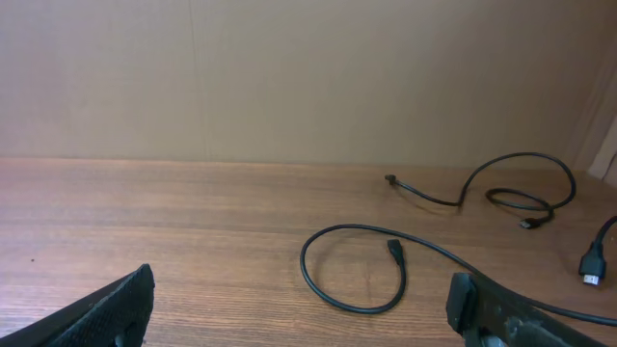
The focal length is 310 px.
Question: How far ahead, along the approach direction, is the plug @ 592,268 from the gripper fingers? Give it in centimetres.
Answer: 20.8cm

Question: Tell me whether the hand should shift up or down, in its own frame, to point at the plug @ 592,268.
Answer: down

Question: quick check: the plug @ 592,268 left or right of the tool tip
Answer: right

